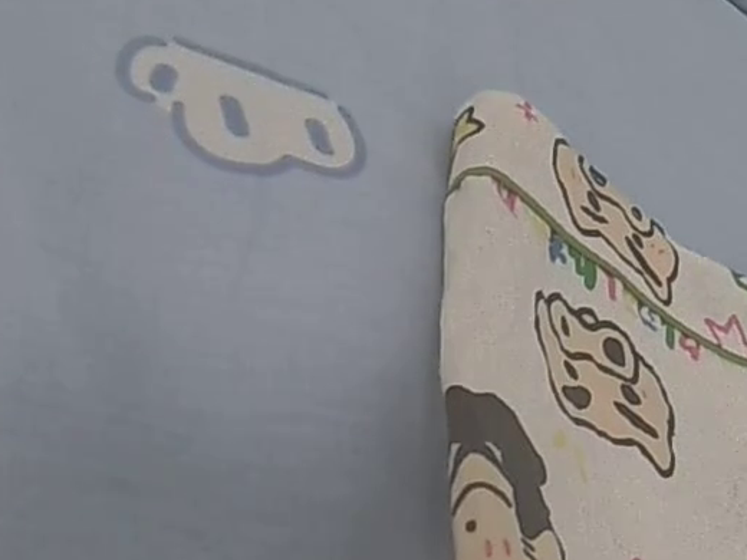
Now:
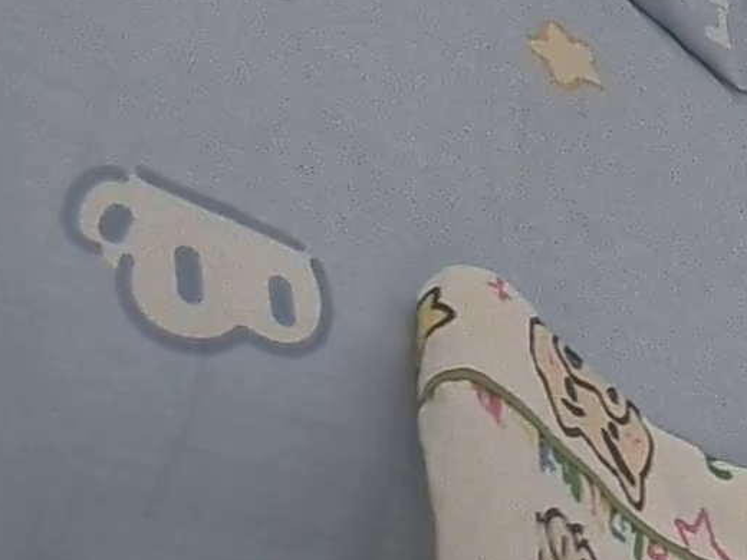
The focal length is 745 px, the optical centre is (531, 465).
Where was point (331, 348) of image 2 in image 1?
[370, 172]
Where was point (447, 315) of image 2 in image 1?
[478, 127]
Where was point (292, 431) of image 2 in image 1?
[346, 238]
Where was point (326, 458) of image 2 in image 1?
[380, 260]
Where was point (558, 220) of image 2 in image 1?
[548, 81]
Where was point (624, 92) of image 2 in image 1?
out of view
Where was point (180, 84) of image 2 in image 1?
out of view
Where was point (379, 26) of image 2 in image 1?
out of view
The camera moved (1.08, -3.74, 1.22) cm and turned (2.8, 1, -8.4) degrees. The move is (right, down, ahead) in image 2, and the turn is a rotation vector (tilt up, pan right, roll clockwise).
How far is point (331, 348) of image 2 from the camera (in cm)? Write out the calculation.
Match in image 1: (370, 172)
Lens distortion: too large to triangulate
Depth by eye: about 14.5 cm
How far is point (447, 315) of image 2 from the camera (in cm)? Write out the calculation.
Match in image 1: (478, 127)
Lens distortion: too large to triangulate
Depth by eye: about 15.2 cm
